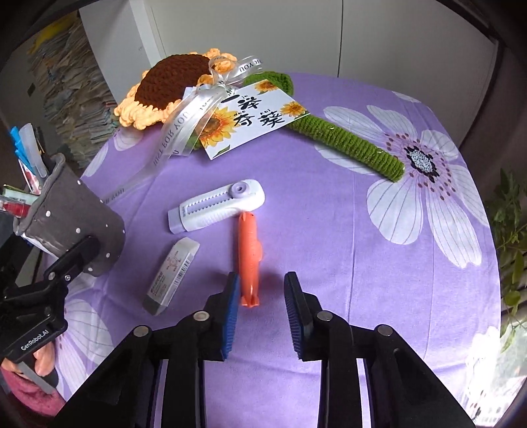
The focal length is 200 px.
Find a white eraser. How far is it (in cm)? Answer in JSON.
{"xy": [173, 273], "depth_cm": 13.2}
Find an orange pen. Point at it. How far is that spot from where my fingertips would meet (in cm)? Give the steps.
Where the fingertips would meet: pixel (263, 281), depth ~ 12.9 cm
Orange pen: pixel (249, 260), depth ~ 13.2 cm
Forward = object depth - fingertip depth = 13.2 - 12.9 = 0.3 cm
Right of the fingertips ~ -0.9 cm
Down from the fingertips ~ -1.3 cm
Total distance = sqrt(forward**2 + right**2 + down**2) = sqrt(0.3**2 + (-0.9)**2 + (-1.3)**2) = 1.6 cm
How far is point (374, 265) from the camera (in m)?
0.132
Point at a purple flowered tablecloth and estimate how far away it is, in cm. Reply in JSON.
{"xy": [329, 204], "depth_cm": 16.0}
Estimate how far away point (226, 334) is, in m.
0.072
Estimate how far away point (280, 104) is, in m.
0.187
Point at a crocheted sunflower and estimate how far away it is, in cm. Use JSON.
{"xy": [171, 82], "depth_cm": 20.2}
